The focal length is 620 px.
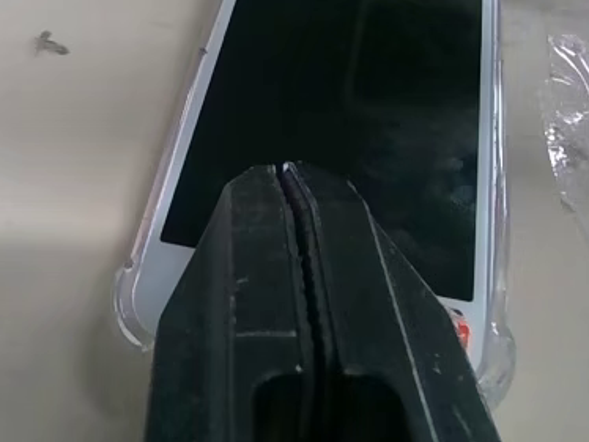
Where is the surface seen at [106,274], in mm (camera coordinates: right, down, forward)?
(-30, 9, 98)

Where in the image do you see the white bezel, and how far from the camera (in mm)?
[188, 120], 114 mm

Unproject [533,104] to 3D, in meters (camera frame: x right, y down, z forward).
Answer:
(0.047, -0.023, 0.127)

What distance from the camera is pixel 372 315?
65 millimetres

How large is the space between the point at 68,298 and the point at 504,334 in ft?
0.22

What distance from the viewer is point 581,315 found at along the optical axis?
106mm

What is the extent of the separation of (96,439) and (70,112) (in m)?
0.06

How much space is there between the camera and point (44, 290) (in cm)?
9.5

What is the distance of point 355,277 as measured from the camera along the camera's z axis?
0.228ft

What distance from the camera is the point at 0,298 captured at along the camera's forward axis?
9.4cm

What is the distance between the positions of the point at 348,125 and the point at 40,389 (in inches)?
2.71

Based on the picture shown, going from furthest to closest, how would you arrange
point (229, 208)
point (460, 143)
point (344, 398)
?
point (460, 143)
point (229, 208)
point (344, 398)

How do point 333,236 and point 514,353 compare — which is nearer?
point 333,236

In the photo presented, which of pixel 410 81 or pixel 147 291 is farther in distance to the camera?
pixel 410 81

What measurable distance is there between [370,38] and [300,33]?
0.01 meters

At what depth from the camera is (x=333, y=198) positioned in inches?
3.51

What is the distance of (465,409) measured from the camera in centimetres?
6.0

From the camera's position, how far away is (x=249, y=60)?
12.2 centimetres
